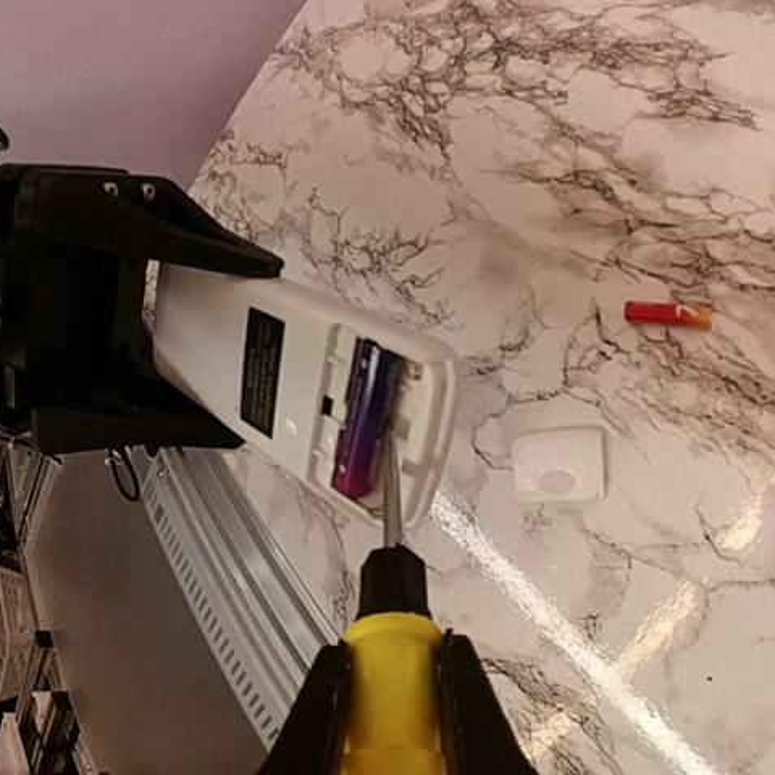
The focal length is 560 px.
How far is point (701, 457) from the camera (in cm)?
22.0
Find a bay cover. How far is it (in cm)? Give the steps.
Pixel: (559, 462)
Edges: (558, 428), (558, 502)
Size in the image = 502 - 428 = 74 px
Real size ~ 3.7 cm
Distance = focal length * real size / size in the image = 560 * 3.7 / 74 = 28.0 cm
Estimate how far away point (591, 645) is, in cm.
23.2
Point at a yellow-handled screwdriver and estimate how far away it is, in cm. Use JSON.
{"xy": [389, 638], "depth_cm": 8.5}
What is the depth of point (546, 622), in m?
0.25
